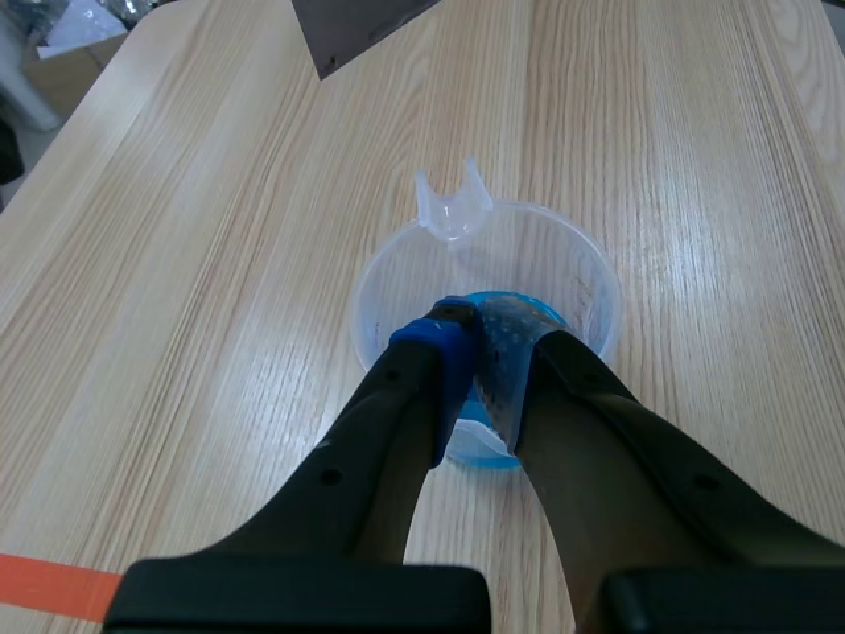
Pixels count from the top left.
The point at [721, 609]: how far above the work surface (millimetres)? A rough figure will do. 186
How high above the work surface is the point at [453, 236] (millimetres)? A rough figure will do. 81
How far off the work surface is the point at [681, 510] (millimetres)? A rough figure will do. 170
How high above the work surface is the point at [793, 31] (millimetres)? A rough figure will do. 0
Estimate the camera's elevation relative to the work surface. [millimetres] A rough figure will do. 238
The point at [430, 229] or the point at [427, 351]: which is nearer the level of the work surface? point at [430, 229]
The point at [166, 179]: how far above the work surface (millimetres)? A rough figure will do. 0
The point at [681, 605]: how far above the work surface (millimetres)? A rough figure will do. 187
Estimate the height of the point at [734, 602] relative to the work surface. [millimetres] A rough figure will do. 186
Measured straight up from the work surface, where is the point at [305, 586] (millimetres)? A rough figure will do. 191
